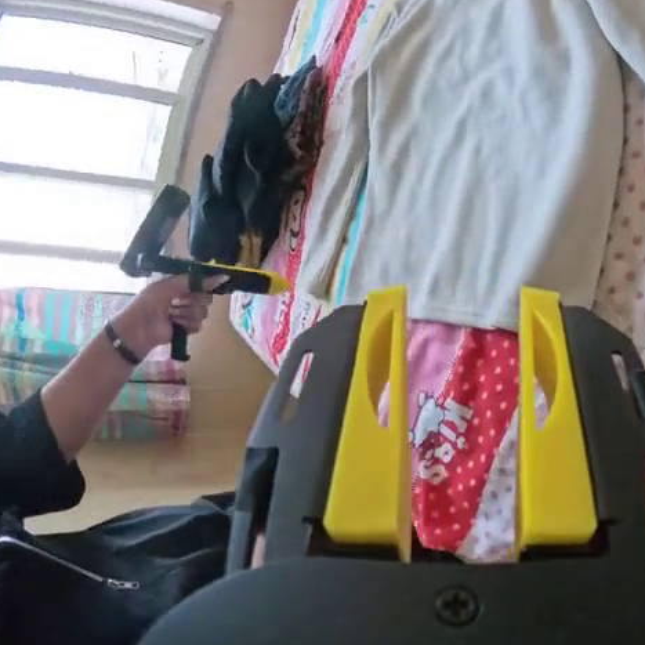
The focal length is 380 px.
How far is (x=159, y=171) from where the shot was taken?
4.817 ft

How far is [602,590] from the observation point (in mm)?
36

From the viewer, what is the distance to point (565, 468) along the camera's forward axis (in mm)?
58

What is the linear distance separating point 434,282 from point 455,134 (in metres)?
0.151

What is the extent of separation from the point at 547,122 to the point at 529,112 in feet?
0.078

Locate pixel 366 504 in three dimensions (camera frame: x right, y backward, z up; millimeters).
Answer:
(6, -66, -33)

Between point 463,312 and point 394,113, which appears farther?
point 394,113

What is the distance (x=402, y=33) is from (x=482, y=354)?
1.399 feet

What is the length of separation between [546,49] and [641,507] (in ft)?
1.084

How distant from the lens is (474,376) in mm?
297

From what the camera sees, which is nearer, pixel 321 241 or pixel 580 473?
pixel 580 473

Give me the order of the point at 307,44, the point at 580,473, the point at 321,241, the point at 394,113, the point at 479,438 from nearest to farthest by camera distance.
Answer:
the point at 580,473
the point at 479,438
the point at 394,113
the point at 321,241
the point at 307,44

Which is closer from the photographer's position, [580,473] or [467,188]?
[580,473]

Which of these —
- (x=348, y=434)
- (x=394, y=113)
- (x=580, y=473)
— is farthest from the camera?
(x=394, y=113)

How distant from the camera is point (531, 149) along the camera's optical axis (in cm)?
24.4

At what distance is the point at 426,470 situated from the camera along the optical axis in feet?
1.085

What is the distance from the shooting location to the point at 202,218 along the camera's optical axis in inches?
32.57

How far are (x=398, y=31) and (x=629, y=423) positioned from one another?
21.61 inches

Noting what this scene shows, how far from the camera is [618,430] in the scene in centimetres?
5.9

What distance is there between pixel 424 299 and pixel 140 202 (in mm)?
1478

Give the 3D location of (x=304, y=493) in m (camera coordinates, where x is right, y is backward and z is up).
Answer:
(-0.005, -0.070, -0.032)

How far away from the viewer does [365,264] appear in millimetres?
454

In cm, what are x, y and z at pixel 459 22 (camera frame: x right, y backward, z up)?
(12.4, -32.7, 33.1)
